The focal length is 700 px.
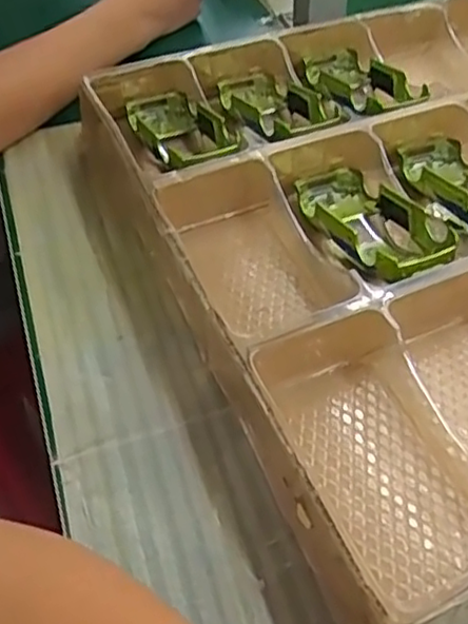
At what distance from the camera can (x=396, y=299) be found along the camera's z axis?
0.383 metres

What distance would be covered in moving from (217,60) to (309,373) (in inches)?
12.10

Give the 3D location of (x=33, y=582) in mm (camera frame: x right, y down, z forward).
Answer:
(-76, 103, 272)

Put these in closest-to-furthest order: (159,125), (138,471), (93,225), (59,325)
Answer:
(138,471) → (59,325) → (93,225) → (159,125)

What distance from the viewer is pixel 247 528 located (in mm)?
346

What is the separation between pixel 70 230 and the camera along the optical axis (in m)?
0.496

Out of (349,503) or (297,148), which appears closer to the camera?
(349,503)

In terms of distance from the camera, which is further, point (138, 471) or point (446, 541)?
point (138, 471)

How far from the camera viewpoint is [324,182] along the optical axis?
1.624 feet

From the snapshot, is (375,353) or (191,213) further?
(191,213)

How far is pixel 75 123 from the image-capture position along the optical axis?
0.591 m

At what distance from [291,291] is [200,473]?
0.136 meters

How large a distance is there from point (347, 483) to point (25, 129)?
15.31 inches

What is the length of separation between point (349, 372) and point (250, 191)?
160mm

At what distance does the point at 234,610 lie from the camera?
12.51 inches

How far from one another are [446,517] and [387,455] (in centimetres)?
4.2

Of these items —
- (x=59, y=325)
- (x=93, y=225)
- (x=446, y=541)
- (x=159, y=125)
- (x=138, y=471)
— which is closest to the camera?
(x=446, y=541)

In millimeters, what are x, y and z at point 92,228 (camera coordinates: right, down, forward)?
(-100, -59, 502)

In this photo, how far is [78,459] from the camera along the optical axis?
378 mm

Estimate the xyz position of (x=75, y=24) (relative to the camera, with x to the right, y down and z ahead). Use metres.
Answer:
(-0.134, -0.244, 0.602)

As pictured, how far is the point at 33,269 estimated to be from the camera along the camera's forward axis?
473 millimetres

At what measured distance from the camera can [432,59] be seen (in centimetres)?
64.0

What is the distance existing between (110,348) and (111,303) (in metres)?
0.035
